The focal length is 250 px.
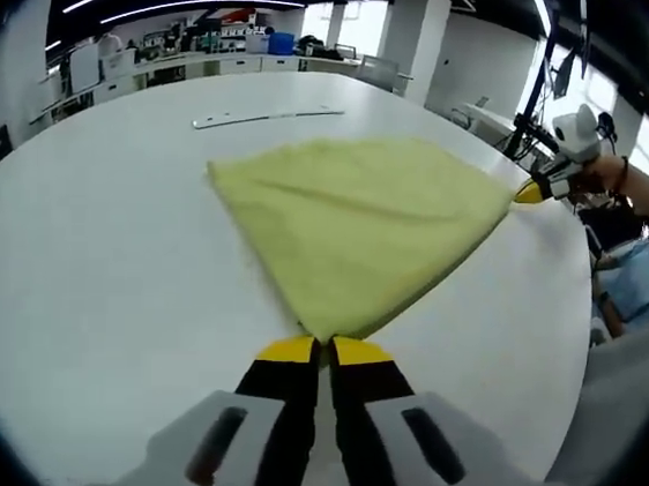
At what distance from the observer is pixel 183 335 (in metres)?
0.119

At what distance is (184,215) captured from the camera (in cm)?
18.6

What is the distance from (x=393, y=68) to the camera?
2130 mm

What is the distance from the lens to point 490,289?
0.178 metres

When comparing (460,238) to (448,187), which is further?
(448,187)

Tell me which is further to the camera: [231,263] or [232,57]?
[232,57]

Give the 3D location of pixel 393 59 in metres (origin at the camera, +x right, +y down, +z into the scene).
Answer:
(1.217, -3.177, 3.238)

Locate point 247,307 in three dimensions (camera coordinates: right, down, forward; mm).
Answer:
(-47, 40, 141)

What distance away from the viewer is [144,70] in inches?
49.45

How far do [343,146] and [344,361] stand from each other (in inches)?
10.82

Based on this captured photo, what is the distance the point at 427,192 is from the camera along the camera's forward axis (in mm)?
258

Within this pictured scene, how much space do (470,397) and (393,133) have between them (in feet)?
1.355

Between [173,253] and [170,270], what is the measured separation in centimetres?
1.6

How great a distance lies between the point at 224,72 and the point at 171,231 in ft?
7.242

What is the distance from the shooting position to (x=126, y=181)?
8.10 inches

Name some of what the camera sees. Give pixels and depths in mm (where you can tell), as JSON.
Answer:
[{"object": "thin pale template strip", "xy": [269, 116], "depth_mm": 371}, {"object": "round white table", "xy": [90, 263]}, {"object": "yellow-green garment", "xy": [356, 211], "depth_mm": 209}]

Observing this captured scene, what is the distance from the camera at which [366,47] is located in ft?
12.528

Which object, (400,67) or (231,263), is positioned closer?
(231,263)
